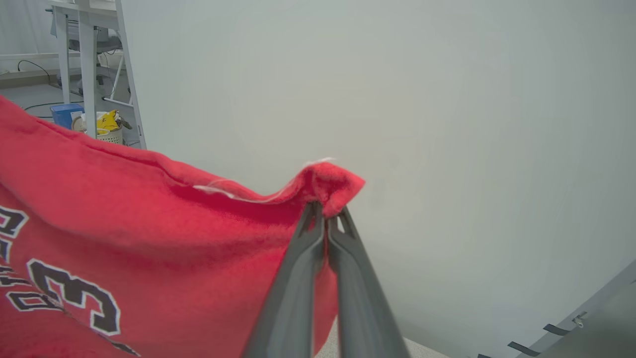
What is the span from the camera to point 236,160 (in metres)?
0.647

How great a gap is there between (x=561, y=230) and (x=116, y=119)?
1876mm

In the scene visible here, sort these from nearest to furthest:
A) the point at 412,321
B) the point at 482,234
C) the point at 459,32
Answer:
1. the point at 459,32
2. the point at 482,234
3. the point at 412,321

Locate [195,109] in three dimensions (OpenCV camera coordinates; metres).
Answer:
(-0.314, -0.178, 0.633)

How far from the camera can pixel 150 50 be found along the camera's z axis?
0.615 meters

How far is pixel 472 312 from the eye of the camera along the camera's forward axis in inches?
21.25

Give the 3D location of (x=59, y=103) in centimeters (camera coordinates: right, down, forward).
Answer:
(-192.8, -56.1, 175.3)

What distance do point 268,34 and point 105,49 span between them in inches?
105.90

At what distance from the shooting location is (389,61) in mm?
402

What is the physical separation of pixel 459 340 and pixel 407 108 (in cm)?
58.2

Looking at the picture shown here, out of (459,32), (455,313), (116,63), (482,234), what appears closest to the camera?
(459,32)

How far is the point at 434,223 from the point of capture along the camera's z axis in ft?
1.610

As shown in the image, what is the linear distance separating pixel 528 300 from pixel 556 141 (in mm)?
335

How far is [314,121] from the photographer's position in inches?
19.89

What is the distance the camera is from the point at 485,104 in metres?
0.372

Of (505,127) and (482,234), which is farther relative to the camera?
(482,234)

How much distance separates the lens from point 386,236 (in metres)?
0.550

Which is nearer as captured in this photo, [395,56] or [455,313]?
[395,56]

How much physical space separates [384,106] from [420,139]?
87 millimetres

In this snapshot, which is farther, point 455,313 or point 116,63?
point 116,63

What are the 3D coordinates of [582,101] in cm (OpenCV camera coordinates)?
(37.2, -10.7, 32.0)

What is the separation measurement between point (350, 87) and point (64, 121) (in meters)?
1.702

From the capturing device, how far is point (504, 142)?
38.2cm
